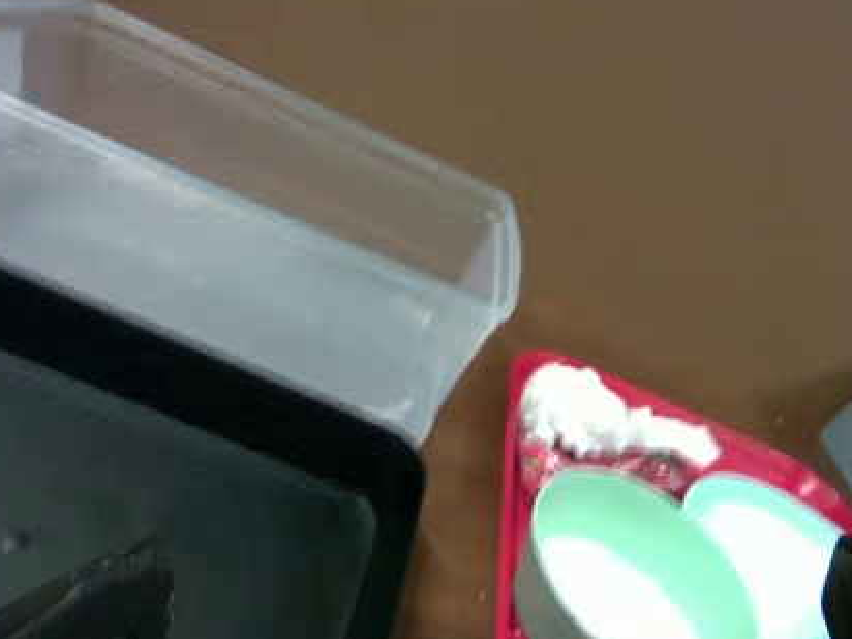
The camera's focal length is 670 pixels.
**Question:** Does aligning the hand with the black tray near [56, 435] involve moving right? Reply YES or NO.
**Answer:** NO

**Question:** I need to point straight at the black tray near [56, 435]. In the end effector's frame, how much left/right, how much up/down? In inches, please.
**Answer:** 7.4 to the left and 3.5 down

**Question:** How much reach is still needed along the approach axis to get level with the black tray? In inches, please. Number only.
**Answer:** 6.3

